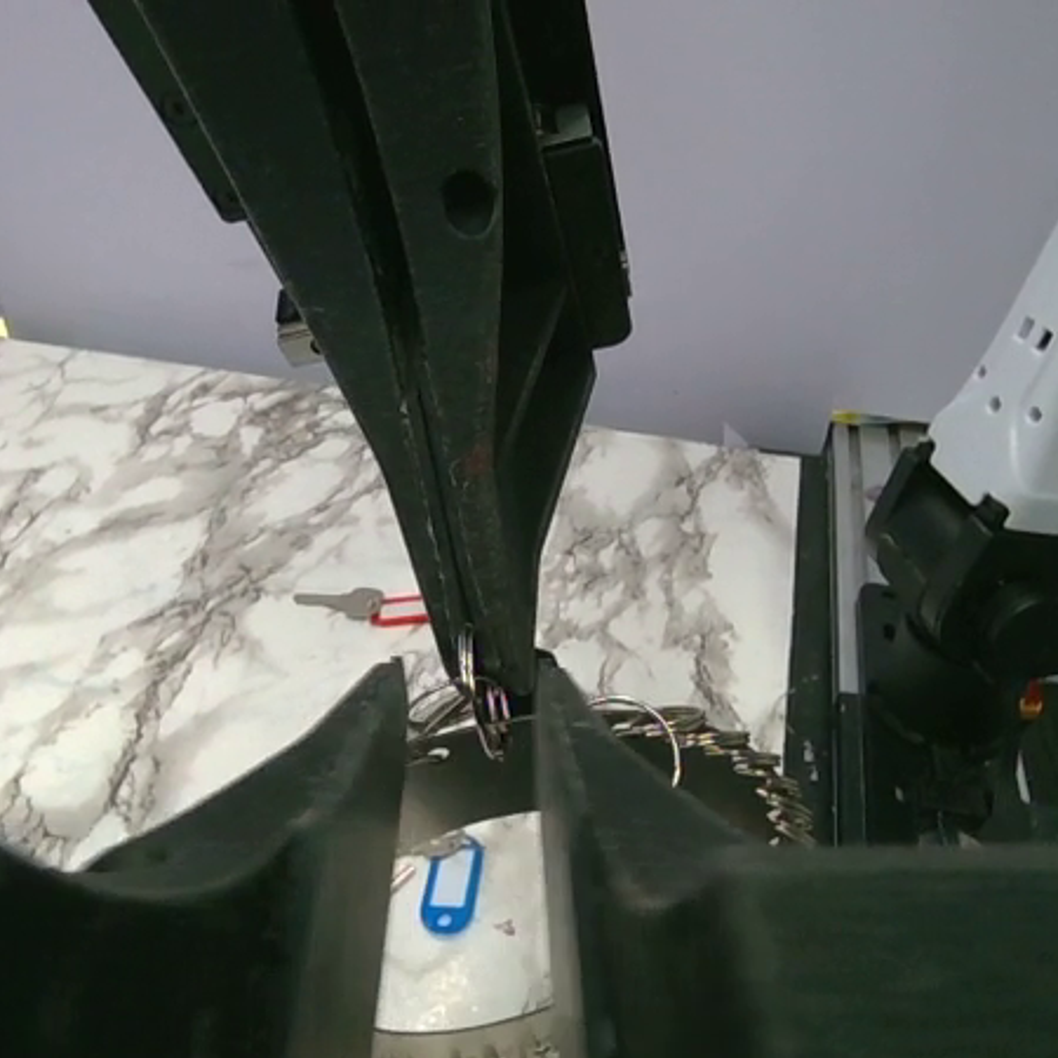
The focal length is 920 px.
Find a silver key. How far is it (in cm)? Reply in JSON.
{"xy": [358, 605], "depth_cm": 53.7}
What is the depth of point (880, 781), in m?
0.440
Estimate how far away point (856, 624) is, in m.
0.531
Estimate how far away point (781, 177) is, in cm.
61.0
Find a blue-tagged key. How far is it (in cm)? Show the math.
Location: (447, 906)
Endpoints: (440, 935), (463, 843)
Apparent size = √((463 - 440)² + (935 - 843)²) = 95 px
Real size ≈ 4.1 cm
Depth = focal length · real size / apparent size = 920 · 4.1 / 95 = 39.7 cm
